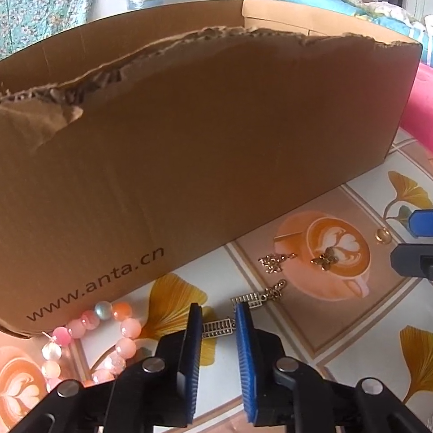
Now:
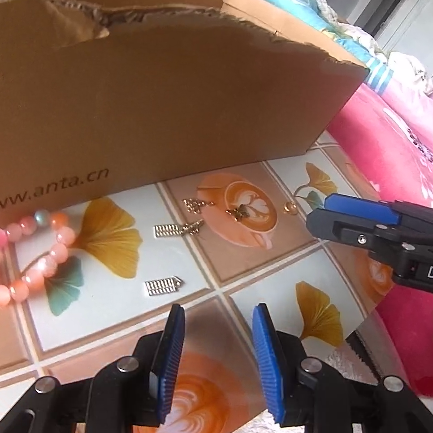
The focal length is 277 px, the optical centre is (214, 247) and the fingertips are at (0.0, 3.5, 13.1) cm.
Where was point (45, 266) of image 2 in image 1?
[112, 364]
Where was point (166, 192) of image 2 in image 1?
[238, 254]
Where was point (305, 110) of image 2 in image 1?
[369, 113]
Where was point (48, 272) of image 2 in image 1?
[116, 370]
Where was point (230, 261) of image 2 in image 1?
[322, 323]
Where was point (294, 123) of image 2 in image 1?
[362, 132]
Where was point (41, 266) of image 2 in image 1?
[108, 365]
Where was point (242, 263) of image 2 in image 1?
[336, 322]
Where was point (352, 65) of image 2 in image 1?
[403, 44]
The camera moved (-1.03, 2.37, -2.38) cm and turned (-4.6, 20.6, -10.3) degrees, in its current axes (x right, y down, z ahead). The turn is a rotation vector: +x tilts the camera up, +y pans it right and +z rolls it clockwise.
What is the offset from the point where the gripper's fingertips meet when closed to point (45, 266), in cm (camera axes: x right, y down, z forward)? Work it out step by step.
Match in image 1: (112, 364)
Lens distortion: too large to triangulate
Depth ≈ 11.2 cm
Right of the camera ≈ -8.0 cm
Down from the camera ≈ 0.8 cm
From the fingertips = (right, down, depth) − fingertips = (-8.0, 0.8, 11.2) − (0.0, 3.5, 13.1) = (-8.0, -2.7, -1.9) cm
Between the fingers? no
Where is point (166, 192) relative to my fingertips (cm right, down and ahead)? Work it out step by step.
Match in image 1: (238, 254)
Lens distortion: small
With the camera's turn undone = (238, 254) rotated by (4.6, -20.6, 10.3) degrees = (137, 227)
Shift in y = 227 − 192 = 35 px
Pixels from centre = 227 − 247 = -20 px
Depth = (focal length × move down − pixels from centre × move ahead) / shift = (277 × 2.37 − (-20) × (-2.38)) / 35 = (656.49 − 47.6) / 35 = 608.89 / 35 = 17.4 cm
Right of the camera = (x − centre x) × depth / focal length = (166 − 214) × 17.4 / 277 = -3.0 cm
Down from the camera = (y − centre y) × depth / focal length = (192 − 247) × 17.4 / 277 = -3.5 cm
From the fingertips = (right, down, depth) − fingertips = (-3.0, -3.5, 17.4) − (0.0, 3.5, 13.1) = (-3.0, -7.0, 4.3) cm
Between the fingers? no
